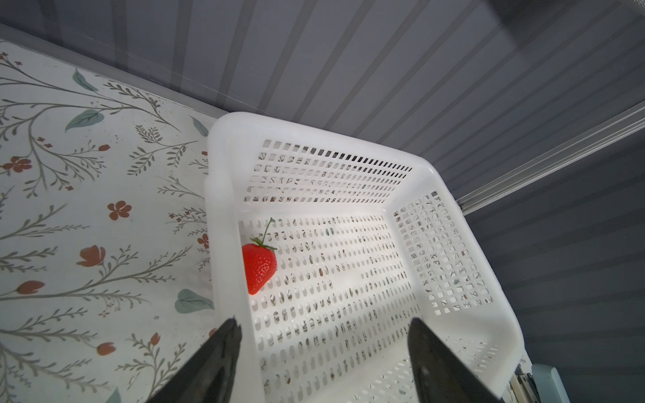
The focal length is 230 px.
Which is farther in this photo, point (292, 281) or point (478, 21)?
point (478, 21)

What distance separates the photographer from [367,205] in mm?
370

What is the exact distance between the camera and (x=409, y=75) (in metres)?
0.337

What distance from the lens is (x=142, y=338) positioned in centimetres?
16.9

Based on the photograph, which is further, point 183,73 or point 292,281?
point 183,73

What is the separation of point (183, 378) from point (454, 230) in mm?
333

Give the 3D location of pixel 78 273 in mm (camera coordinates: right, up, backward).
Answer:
(-178, -49, -165)

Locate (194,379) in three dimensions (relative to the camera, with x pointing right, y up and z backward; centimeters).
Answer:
(-3.6, -4.7, -6.4)

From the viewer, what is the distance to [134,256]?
0.617 feet

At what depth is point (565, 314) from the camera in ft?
1.627

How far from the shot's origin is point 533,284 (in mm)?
546

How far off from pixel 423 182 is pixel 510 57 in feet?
0.692

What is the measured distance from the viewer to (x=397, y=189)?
1.227 feet

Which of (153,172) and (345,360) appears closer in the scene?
(153,172)

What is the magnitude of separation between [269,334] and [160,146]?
0.214 metres

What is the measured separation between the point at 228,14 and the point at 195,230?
0.223 m

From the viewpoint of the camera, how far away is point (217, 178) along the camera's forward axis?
14.9 cm

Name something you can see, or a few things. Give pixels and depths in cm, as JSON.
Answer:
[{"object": "white basket", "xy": [310, 138], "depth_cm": 22.6}]
